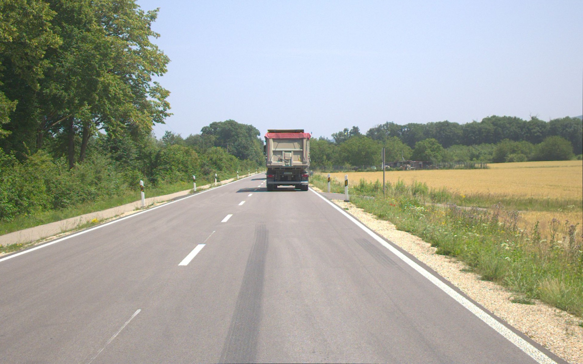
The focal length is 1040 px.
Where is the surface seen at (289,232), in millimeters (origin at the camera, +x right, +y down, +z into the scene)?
(-8, 1204, 23418)

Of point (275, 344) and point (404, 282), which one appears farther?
point (404, 282)

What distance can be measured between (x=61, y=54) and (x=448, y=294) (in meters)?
44.2

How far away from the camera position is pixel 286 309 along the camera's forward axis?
1098cm

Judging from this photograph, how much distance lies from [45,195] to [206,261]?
23.6m

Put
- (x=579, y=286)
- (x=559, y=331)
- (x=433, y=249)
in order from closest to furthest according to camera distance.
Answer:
1. (x=559, y=331)
2. (x=579, y=286)
3. (x=433, y=249)

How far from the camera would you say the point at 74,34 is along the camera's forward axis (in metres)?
53.1

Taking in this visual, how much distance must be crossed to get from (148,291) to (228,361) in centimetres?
464

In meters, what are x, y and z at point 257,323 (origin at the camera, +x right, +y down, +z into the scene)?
(-0.31, 1.39, 10.04)

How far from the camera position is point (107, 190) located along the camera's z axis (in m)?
51.5

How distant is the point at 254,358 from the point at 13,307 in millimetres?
4323

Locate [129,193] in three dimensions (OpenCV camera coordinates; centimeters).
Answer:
(-867, 81, 5648)

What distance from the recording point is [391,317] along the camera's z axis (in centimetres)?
1049

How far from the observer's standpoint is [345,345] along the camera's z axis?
29.2 ft

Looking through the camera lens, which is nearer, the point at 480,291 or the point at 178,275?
the point at 480,291

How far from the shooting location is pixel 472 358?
828cm

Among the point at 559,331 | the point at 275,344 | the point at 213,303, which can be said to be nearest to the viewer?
the point at 275,344

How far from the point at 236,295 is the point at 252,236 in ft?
32.5

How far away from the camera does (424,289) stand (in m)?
12.8

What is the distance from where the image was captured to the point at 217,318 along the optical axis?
10.5 metres

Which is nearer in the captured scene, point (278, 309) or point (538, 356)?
point (538, 356)

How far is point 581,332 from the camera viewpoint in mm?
10165

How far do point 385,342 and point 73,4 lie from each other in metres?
45.9
